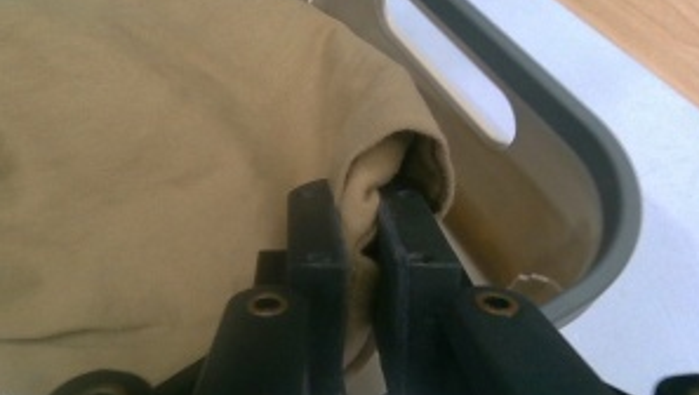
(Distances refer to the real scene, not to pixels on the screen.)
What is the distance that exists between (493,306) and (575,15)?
0.267 metres

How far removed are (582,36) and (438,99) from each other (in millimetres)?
130

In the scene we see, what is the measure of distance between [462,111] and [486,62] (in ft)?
0.099

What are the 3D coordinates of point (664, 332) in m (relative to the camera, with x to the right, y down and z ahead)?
(0.117, 0.050, 0.200)

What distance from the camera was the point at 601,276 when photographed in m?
0.118

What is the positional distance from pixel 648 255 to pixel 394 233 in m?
0.173

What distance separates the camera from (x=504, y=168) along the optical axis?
0.592ft

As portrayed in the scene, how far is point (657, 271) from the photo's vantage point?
212 mm

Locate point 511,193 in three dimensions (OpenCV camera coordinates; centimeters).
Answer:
(5.6, -0.1, 18.3)

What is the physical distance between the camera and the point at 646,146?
0.243 metres

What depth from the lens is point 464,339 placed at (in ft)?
0.220

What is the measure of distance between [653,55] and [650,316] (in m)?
0.167

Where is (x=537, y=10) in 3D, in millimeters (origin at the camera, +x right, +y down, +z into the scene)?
(104, -105, 294)

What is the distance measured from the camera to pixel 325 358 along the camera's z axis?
0.078 m

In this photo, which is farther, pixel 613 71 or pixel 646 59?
pixel 646 59

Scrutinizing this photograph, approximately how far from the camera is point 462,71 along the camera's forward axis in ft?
0.864

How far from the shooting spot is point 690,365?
0.194 m

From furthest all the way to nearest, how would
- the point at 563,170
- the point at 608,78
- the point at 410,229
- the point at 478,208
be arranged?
the point at 608,78, the point at 478,208, the point at 563,170, the point at 410,229

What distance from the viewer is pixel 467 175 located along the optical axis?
20.4 cm

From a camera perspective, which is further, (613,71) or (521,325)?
(613,71)

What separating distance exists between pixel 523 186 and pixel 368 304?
4.02 inches

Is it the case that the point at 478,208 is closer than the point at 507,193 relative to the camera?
No

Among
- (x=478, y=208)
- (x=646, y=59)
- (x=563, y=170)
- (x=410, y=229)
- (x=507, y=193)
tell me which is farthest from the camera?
(x=646, y=59)
